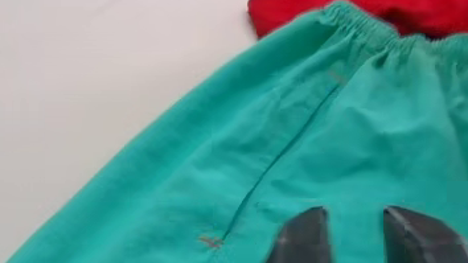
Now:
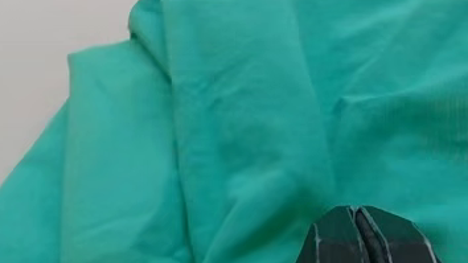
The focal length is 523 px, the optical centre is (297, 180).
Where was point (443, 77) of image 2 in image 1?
[309, 146]
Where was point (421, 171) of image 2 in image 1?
[292, 192]
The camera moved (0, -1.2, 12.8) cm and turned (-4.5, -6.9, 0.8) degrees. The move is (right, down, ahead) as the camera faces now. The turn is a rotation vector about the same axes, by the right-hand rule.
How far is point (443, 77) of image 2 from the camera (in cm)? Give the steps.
Match in image 1: (309, 146)
Lens distortion: small
With the camera's turn undone = (309, 146) rotated by (4.5, 6.9, -0.8) degrees = (372, 103)
Parallax in x = 372 - 443 = -71 px
Pixels from centre = 372 - 297 = 75 px
Depth = (focal length · move right - pixels from centre · move ahead) / parallax = (523 · 0 - 75 · 12.8) / (-71) = (0 - 960) / (-71) = -960 / (-71) = 13.5 cm
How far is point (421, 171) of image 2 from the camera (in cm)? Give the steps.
Match in image 1: (292, 192)
Lens distortion: small
With the camera's turn undone = (292, 192) rotated by (4.5, 6.9, -0.8) degrees = (355, 150)
Parallax in x = 355 - 421 = -66 px
Pixels from centre = 355 - 297 = 58 px
Depth = (focal length · move right - pixels from centre · move ahead) / parallax = (523 · 0 - 58 · 12.8) / (-66) = (0 - 742.4) / (-66) = -742.4 / (-66) = 11.2 cm
